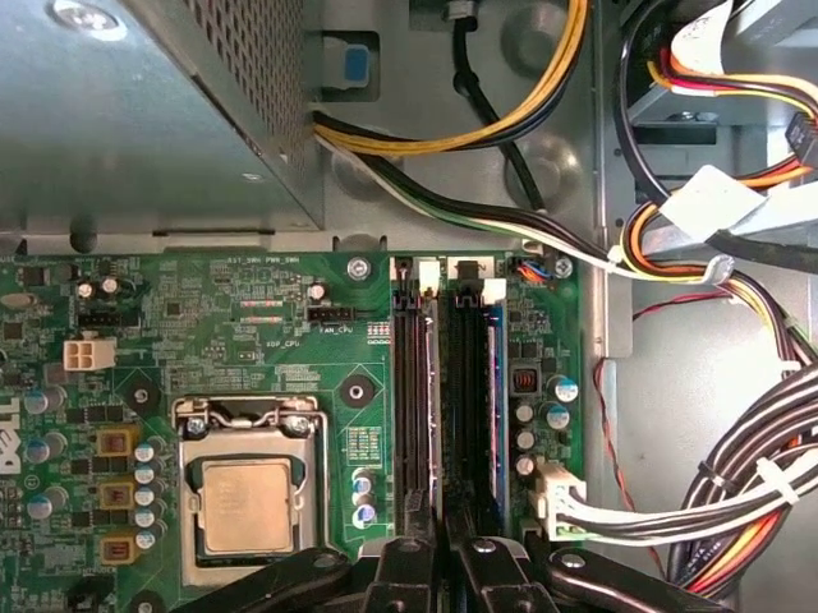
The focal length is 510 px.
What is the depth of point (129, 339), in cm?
17.7
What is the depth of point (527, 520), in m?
0.174
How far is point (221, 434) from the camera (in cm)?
17.4
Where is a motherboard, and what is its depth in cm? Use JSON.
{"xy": [217, 414], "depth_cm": 17.4}
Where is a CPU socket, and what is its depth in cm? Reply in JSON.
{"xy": [251, 491], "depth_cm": 17.3}
